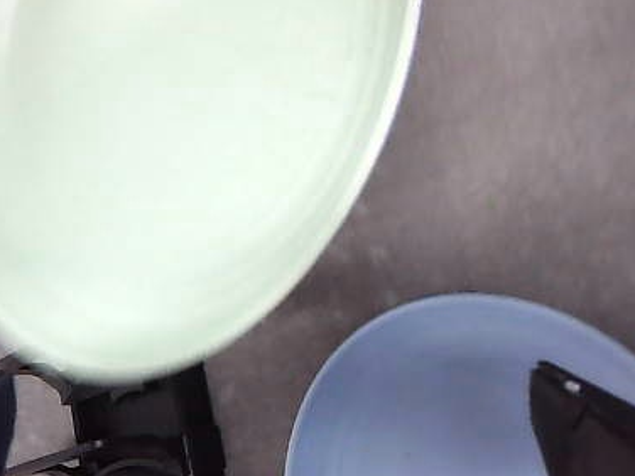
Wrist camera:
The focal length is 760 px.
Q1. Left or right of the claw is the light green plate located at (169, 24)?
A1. Left.

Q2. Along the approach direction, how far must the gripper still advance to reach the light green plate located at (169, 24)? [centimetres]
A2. About 15.5 centimetres.

